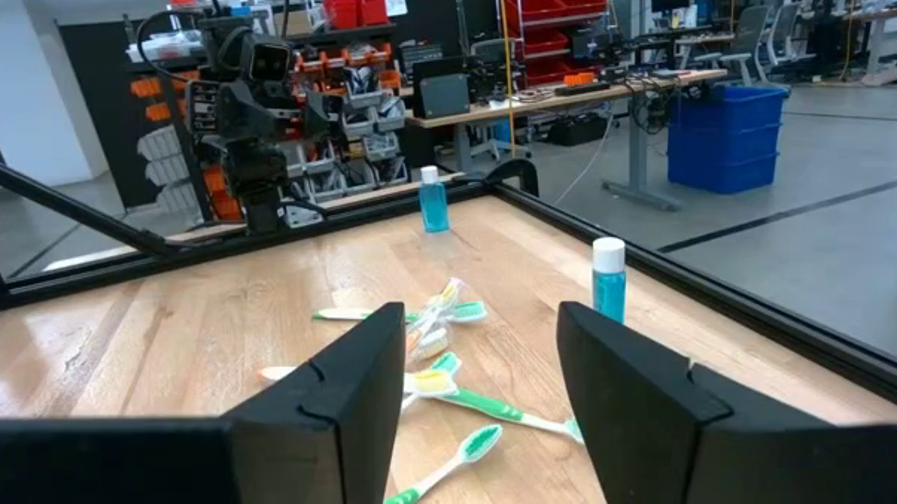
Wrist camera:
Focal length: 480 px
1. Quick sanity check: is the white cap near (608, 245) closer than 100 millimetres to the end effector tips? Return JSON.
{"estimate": false}
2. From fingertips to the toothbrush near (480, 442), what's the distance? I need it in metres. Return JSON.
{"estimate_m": 0.212}
